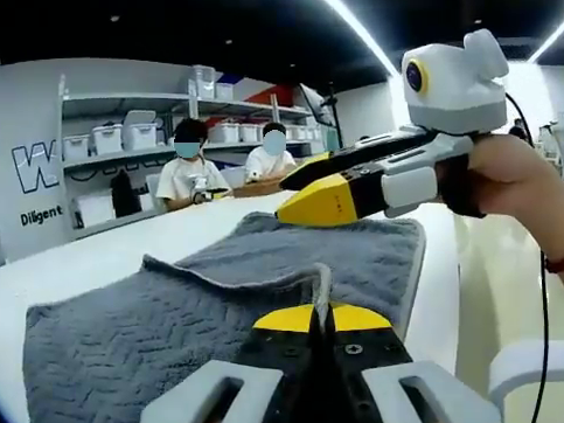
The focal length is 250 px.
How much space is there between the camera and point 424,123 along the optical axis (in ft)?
0.520

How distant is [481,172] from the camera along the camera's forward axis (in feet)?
0.424

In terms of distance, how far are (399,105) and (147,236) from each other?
5.496m

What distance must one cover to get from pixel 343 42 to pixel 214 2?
90.82 inches

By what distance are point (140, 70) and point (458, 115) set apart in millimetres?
3494

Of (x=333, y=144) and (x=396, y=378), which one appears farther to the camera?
(x=333, y=144)

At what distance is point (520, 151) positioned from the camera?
0.109 meters

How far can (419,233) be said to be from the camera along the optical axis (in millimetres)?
292

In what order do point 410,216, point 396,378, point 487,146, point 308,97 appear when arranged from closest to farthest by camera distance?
1. point 396,378
2. point 487,146
3. point 410,216
4. point 308,97

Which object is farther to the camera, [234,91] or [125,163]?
[234,91]

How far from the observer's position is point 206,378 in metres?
0.054

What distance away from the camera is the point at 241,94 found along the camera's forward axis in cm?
394.7

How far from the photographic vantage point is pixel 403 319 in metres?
0.149

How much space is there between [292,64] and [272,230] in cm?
433.6

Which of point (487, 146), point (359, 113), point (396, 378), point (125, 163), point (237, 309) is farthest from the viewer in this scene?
point (359, 113)

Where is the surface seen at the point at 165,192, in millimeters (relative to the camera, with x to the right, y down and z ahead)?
(-786, -115, 1522)

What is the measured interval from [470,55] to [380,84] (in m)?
5.793

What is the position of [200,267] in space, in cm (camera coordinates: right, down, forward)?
(-11.4, 7.7, 32.3)

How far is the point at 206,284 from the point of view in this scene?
253mm

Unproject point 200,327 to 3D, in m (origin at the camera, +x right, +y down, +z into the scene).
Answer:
(-0.068, 0.092, 0.175)

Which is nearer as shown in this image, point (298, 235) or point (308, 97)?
point (298, 235)

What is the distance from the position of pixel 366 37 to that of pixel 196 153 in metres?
2.920

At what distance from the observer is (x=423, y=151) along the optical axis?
0.439 ft
